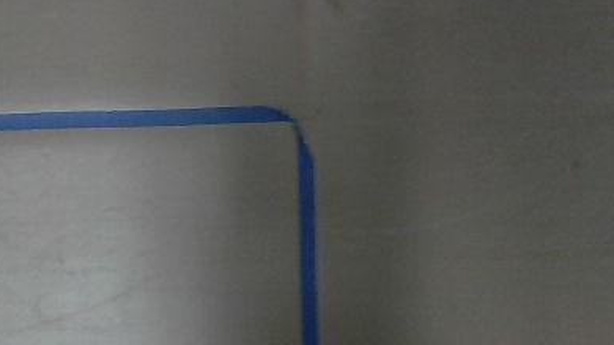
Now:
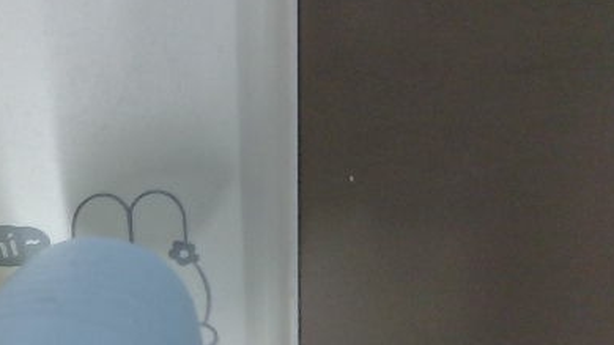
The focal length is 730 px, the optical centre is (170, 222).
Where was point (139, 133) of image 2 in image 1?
out of view
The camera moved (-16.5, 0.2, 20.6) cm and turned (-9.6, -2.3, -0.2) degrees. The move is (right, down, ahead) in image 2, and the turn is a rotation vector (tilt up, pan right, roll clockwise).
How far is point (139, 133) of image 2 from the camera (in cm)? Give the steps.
Match in image 1: out of view, so can't triangulate
Depth ~ 25.5 cm
